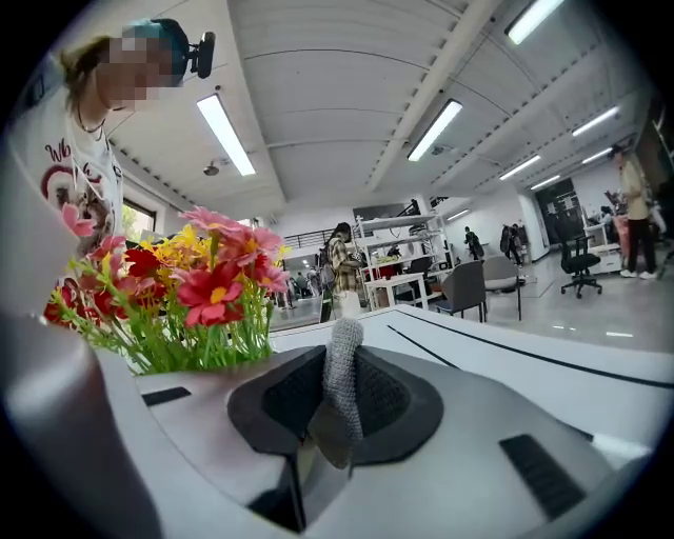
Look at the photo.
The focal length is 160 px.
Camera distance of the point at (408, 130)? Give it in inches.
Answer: 69.3 in.
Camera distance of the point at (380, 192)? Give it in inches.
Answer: 150.4 in.
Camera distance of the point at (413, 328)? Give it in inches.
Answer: 12.4 in.
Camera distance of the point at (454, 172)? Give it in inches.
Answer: 116.8 in.
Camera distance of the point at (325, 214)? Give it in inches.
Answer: 199.4 in.
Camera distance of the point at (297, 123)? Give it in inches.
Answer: 63.7 in.
